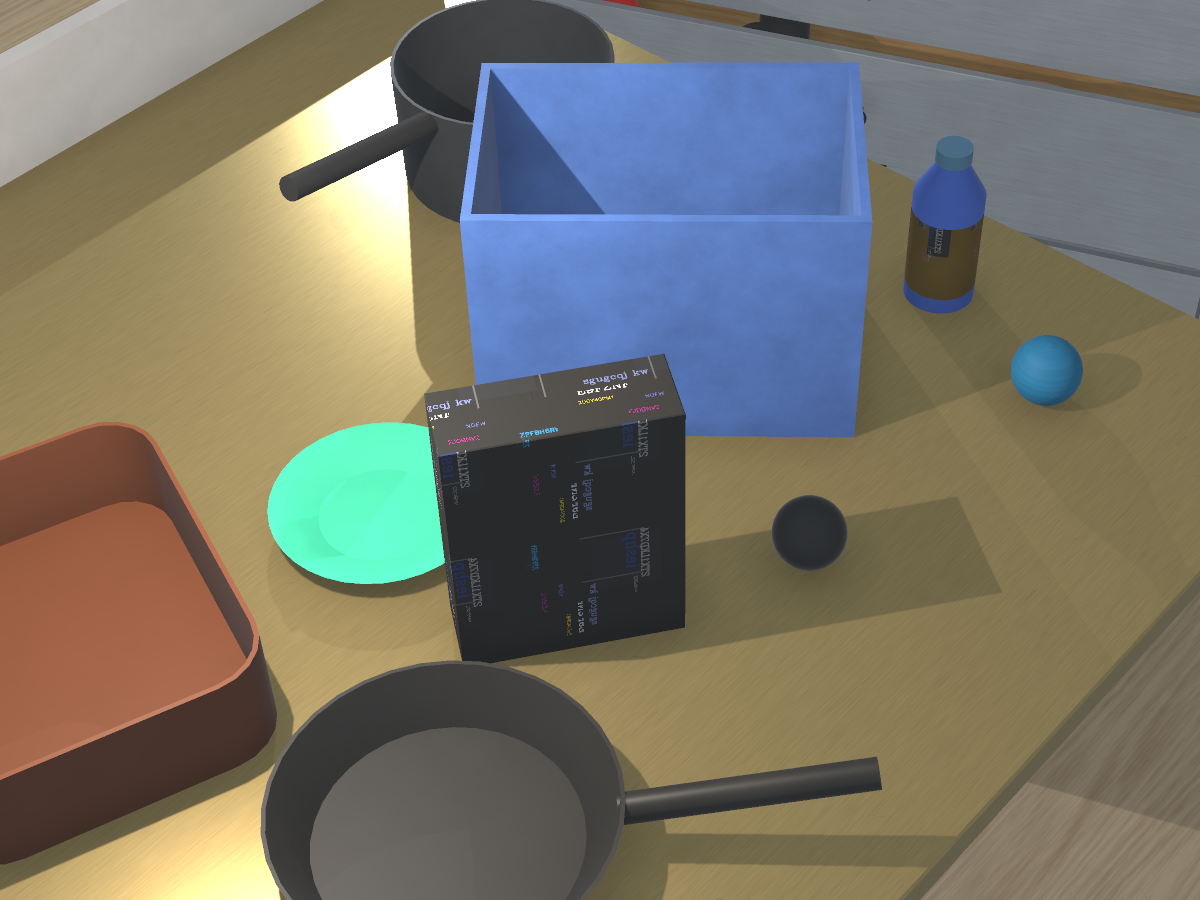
Determine whether the box at pixel (x=562, y=507) is positioned farther from the camera than the plate at pixel (x=360, y=505). Write 1 for yes and 0 for no.
Answer: 0
Check: the ball at pixel (x=809, y=533) nearer than 10 feet to camera? Write 1 for yes and 0 for no.
Answer: 1
The point at (x=723, y=528) closer than 4 feet to the lens? Write 1 for yes and 0 for no.
Answer: 0
Which would the camera see as farther away: the point at (x=774, y=606) or the point at (x=575, y=2)?
Answer: the point at (x=575, y=2)
